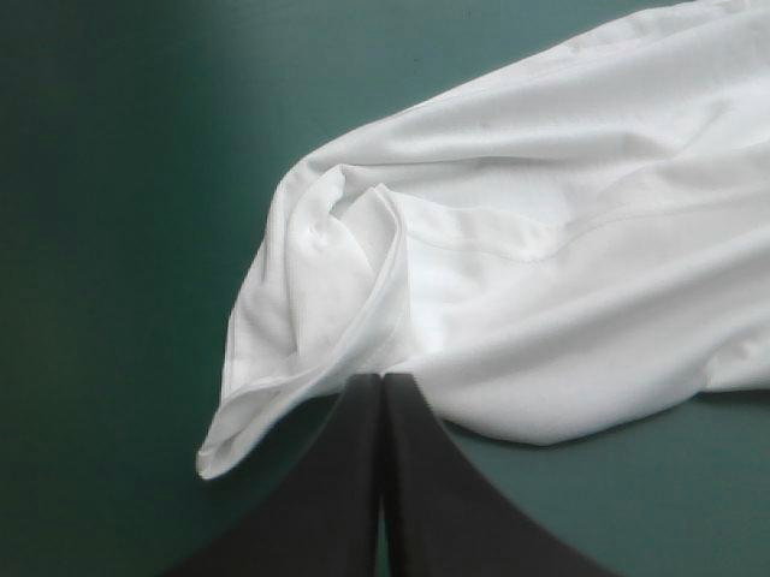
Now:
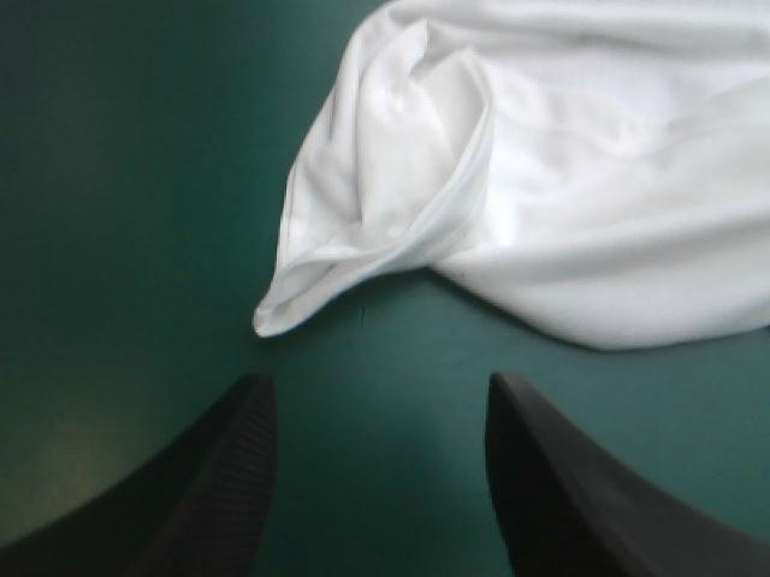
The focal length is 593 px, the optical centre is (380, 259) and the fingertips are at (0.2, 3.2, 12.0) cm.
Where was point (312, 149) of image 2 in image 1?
[248, 291]
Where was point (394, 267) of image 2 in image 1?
[327, 387]
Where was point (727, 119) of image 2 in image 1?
[611, 213]
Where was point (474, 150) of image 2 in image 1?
[390, 267]
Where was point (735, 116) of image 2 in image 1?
[617, 209]
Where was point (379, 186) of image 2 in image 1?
[310, 315]
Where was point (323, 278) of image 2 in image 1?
[262, 409]
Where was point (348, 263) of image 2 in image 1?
[283, 389]
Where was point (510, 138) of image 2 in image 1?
[428, 258]
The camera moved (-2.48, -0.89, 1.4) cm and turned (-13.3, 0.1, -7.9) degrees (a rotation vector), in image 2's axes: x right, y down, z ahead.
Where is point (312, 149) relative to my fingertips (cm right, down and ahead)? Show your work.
In image 1: (248, 291)
Lens distortion: small
Corrected for the turn = (248, 291) rotated by (13.3, -0.1, 7.9) degrees = (251, 134)
Disparity in x = 251 - 312 = -61 px
Pixels from centre = 251 - 380 = -129 px
Depth = (focal length · move right - pixels from centre · move ahead) / disparity = (593 · (-2.48) - (-129) · 1.4) / (-61) = (-1470.64 - (-180.6)) / (-61) = -1290.04 / (-61) = 21.1 cm
Right of the camera = (x - centre x) · depth / focal length = (312 - 380) · 21.1 / 593 = -2.4 cm
Down from the camera = (y - centre y) · depth / focal length = (149 - 259) · 21.1 / 593 = -3.9 cm
Offset = (right, down, depth) - fingertips = (-2.4, -3.9, 21.1) - (0.2, 3.2, 12.0) = (-2.6, -7.1, 9.1) cm
Between the fingers? no
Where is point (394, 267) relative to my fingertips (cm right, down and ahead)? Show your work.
In image 1: (327, 387)
Lens distortion: small
Corrected for the turn = (327, 387) rotated by (13.3, -0.1, 7.9) degrees = (320, 240)
Disparity in x = 320 - 394 = -74 px
Pixels from centre = 320 - 380 = -60 px
Depth = (focal length · move right - pixels from centre · move ahead) / disparity = (593 · (-2.48) - (-60) · 1.4) / (-74) = (-1470.64 - (-84)) / (-74) = -1386.64 / (-74) = 18.7 cm
Right of the camera = (x - centre x) · depth / focal length = (394 - 380) · 18.7 / 593 = 0.4 cm
Down from the camera = (y - centre y) · depth / focal length = (267 - 259) · 18.7 / 593 = 0.3 cm
Offset = (right, down, depth) - fingertips = (0.4, 0.3, 18.7) - (0.2, 3.2, 12.0) = (0.2, -2.9, 6.7) cm
Between the fingers? no
